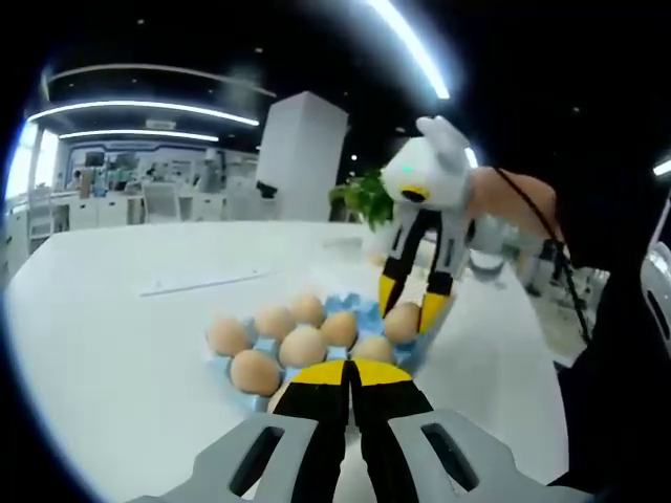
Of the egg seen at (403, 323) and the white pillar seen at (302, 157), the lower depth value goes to the egg.
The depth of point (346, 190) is eighty-two centimetres.
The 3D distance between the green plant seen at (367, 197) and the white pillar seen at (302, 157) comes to two hundred sixty-six centimetres.
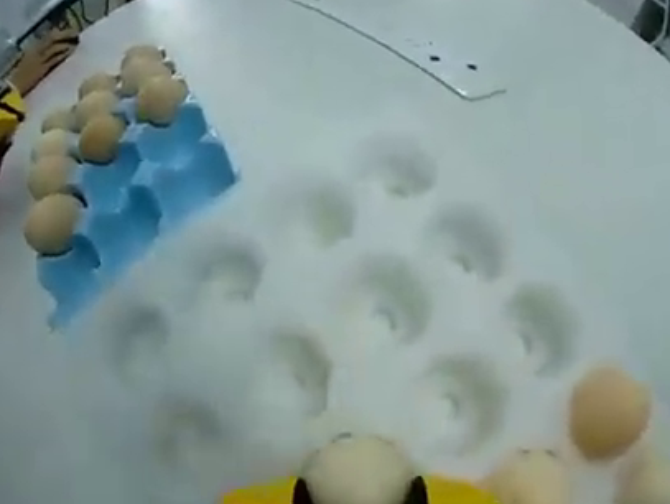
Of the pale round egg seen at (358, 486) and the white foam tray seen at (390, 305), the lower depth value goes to the pale round egg.
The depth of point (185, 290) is fifteen centimetres.
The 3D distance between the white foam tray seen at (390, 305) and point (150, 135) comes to nineteen centimetres.
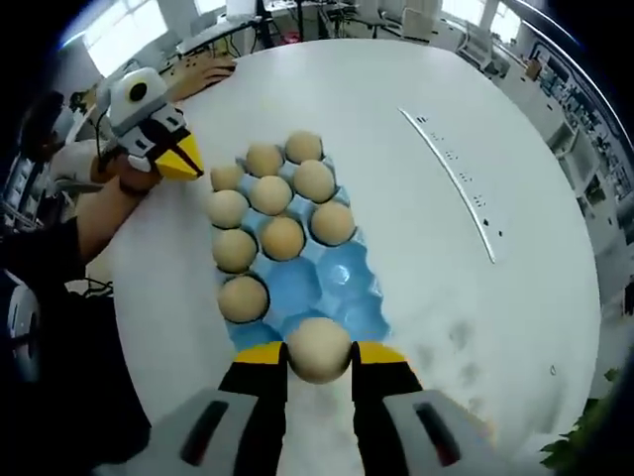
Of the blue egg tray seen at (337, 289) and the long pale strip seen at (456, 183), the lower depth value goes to the blue egg tray.
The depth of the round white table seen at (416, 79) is thirty-four centimetres.
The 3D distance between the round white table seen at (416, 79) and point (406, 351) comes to fifty-five centimetres.
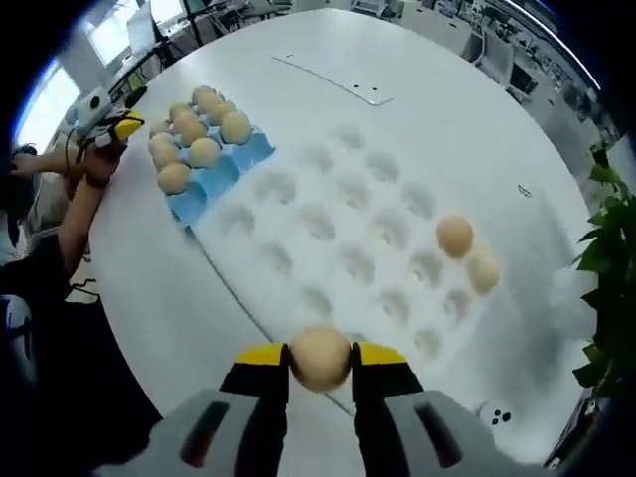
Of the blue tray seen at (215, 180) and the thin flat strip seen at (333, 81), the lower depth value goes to the blue tray.
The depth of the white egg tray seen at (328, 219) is twenty centimetres.
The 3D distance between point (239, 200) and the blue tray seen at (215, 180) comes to five centimetres.
